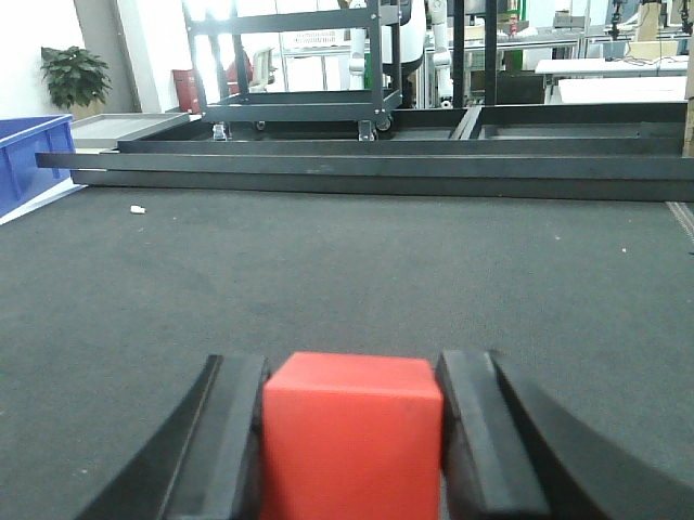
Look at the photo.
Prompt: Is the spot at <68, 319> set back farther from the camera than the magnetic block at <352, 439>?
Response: yep

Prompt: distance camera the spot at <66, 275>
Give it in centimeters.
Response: 84.7 centimeters

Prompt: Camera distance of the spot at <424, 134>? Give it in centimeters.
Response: 185.9 centimeters

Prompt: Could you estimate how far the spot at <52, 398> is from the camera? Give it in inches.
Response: 22.6 inches

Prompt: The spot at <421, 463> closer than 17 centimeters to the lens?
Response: yep

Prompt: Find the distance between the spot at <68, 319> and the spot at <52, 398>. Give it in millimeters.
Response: 173 millimeters

